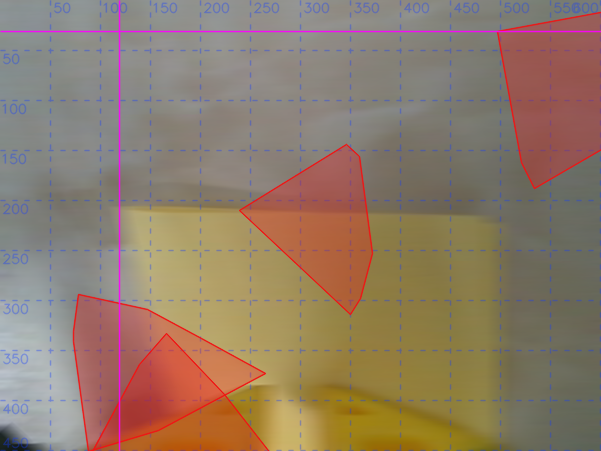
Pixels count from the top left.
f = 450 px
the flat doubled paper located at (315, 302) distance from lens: 86 millimetres
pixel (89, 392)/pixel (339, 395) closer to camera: pixel (339, 395)
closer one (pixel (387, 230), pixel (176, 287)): pixel (387, 230)
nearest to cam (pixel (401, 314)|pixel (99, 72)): pixel (401, 314)
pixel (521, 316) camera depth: 62 millimetres
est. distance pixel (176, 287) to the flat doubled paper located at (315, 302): 50 millimetres
